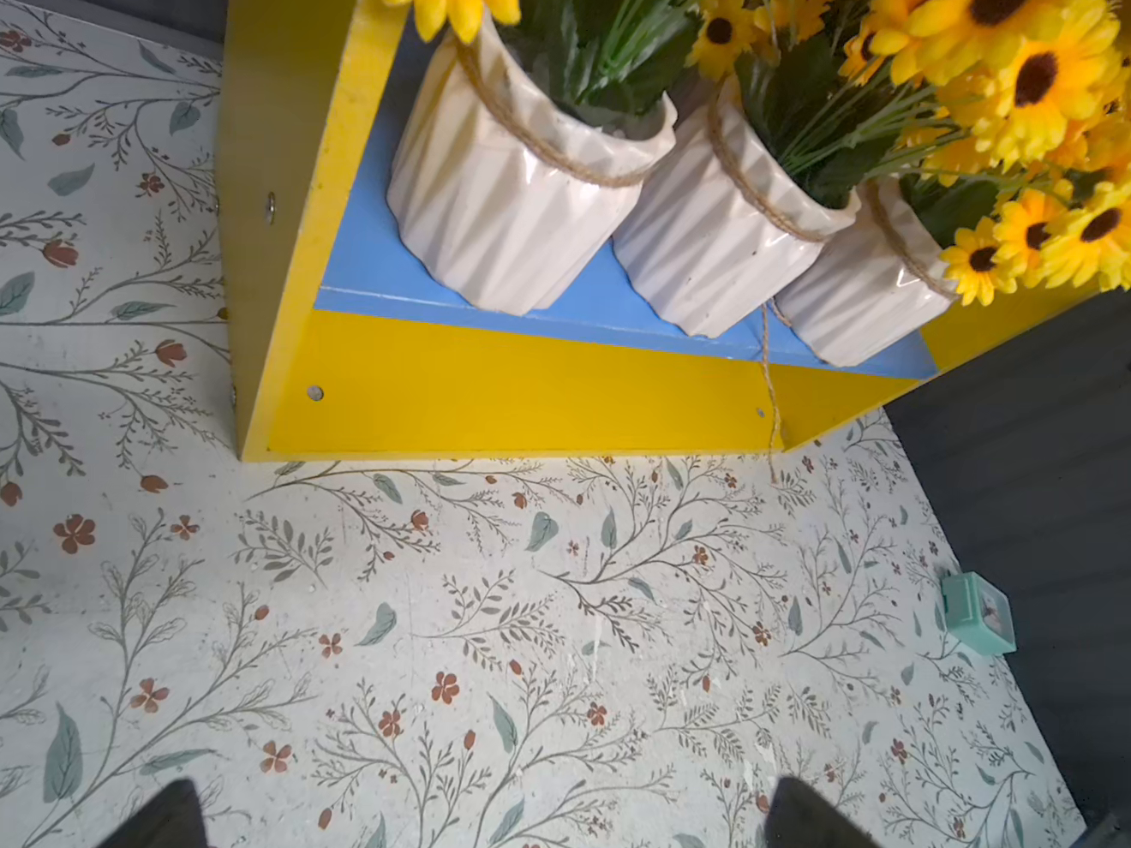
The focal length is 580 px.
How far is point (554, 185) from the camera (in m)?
0.191
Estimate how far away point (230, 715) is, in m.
0.269
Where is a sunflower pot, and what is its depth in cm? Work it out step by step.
Pixel: (514, 189)
Edge pixels: (405, 128), (619, 223)
Span in the image = √((619 − 405)² + (223 − 128)²) = 234 px
Actual span ≈ 8.4 cm
Depth = focal length × actual span / span in the image = 580 × 8.4 / 234 = 20.8 cm
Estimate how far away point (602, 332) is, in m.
0.281
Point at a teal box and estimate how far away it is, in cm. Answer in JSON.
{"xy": [977, 606], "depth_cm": 58.0}
